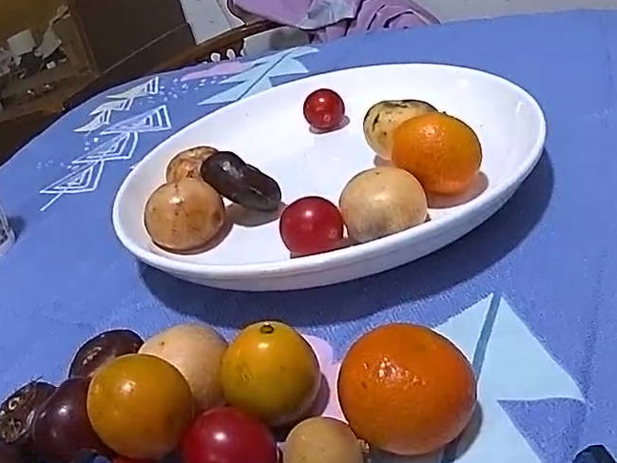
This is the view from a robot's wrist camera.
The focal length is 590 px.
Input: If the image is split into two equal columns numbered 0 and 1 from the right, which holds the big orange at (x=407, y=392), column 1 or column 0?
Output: Column 0
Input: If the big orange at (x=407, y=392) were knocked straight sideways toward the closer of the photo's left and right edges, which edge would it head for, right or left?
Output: Right
